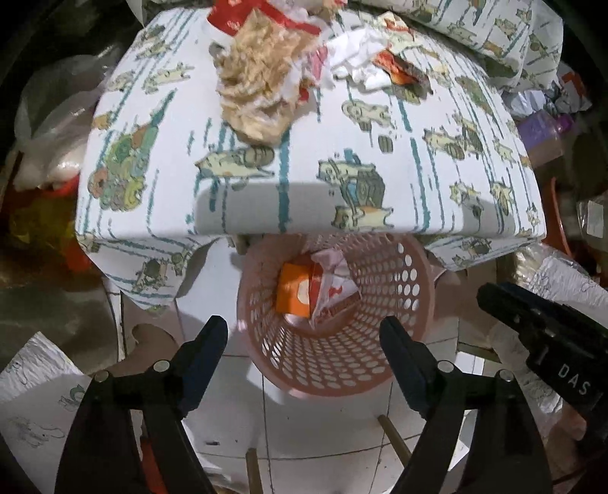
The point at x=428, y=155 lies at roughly 16.4 cm from the camera.
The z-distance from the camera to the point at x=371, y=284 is 41.0 cm.
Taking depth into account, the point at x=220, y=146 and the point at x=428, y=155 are 16.5 cm apart.
